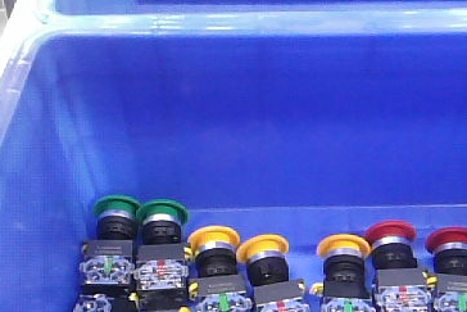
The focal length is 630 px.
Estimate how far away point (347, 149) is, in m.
0.454
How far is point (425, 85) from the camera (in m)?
0.415
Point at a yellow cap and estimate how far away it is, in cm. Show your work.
Pixel: (258, 244)
Edge pixels: (236, 252), (286, 240)
Apparent span = √((286 − 236)² + (252 − 240)²) = 51 px
Actual span ≈ 3.6 cm
Distance from the camera = focal length × actual span ÷ apparent span = 630 × 3.6 ÷ 51 = 44.5 cm
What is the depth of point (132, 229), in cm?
45.0
